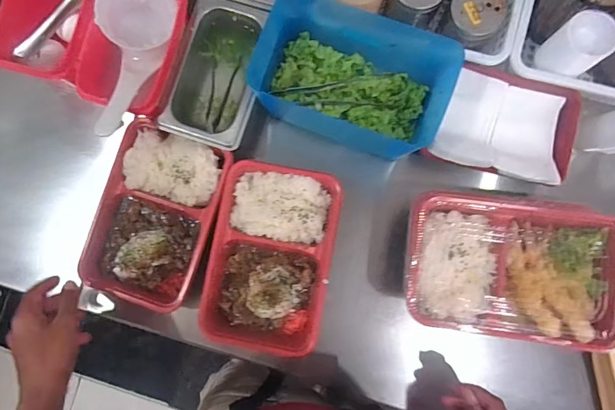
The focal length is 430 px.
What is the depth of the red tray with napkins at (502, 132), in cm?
51.1
